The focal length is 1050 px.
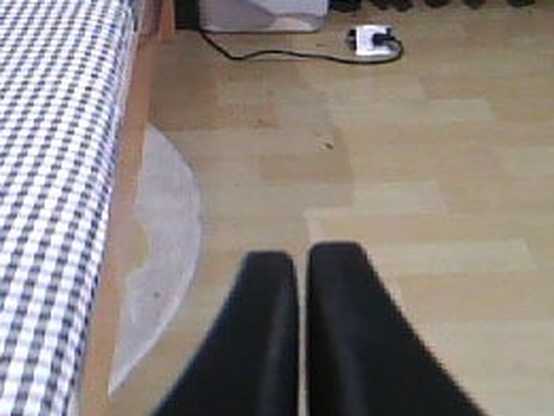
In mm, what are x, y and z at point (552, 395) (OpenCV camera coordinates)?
(355, 238, 1401)

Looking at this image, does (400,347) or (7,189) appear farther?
(7,189)

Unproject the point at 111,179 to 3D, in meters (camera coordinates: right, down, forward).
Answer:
(-0.175, -0.031, 1.121)

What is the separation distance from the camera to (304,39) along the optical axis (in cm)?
272.6

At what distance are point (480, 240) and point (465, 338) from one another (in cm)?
25.7

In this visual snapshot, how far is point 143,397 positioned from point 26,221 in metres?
0.537

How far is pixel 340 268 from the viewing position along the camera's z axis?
12.6 centimetres

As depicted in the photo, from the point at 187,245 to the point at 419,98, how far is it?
36.19 inches

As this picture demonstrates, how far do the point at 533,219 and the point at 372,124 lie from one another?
0.446 meters

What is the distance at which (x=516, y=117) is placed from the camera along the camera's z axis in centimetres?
234.9

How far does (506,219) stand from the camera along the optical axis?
1.781 meters

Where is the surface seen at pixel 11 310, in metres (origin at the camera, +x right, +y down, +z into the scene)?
(-0.208, 0.079, 0.854)

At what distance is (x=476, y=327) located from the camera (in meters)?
1.526

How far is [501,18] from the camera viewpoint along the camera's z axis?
2891mm

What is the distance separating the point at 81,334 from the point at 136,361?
0.553m

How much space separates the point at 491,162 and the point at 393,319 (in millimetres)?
1893

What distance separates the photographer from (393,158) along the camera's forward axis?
1973mm

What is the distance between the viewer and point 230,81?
249.1cm

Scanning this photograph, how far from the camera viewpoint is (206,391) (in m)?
0.080
